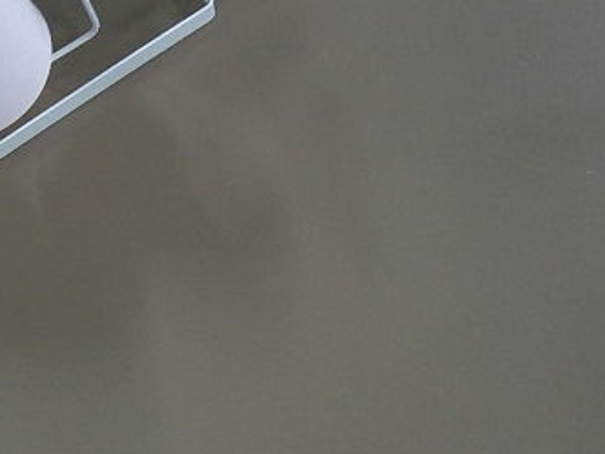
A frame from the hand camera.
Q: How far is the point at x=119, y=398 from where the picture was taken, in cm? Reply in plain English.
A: The distance from the camera to the point at x=119, y=398 is 39.2 centimetres.
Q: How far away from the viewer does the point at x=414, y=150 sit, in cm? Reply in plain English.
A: From the viewpoint of this photo, the point at x=414, y=150 is 42.9 centimetres away.
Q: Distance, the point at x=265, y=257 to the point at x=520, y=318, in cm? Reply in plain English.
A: As the crow flies, the point at x=265, y=257 to the point at x=520, y=318 is 12.4 centimetres.
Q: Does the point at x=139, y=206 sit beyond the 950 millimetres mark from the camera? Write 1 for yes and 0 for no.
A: 0
